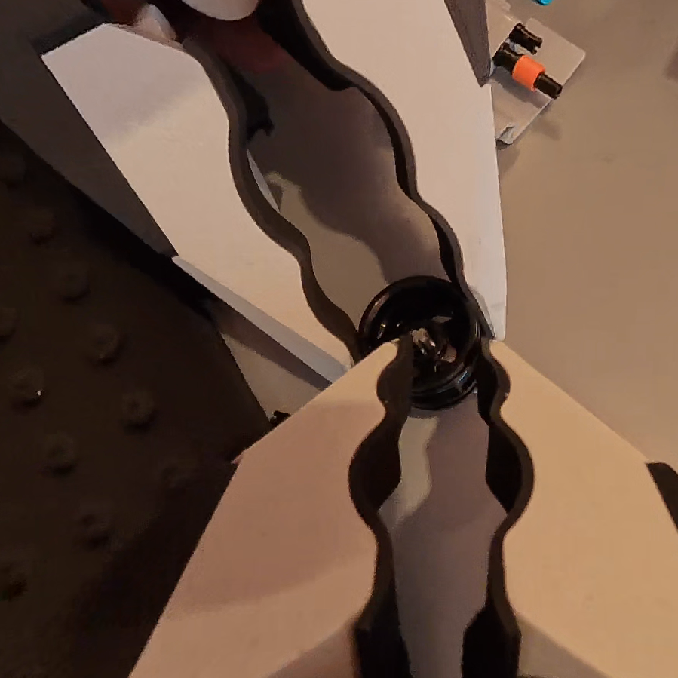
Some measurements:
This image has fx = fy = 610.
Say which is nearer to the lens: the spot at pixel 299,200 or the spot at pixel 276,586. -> The spot at pixel 276,586
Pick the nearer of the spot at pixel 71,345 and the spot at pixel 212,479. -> The spot at pixel 212,479
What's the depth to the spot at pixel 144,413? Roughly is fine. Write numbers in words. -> Eighteen centimetres
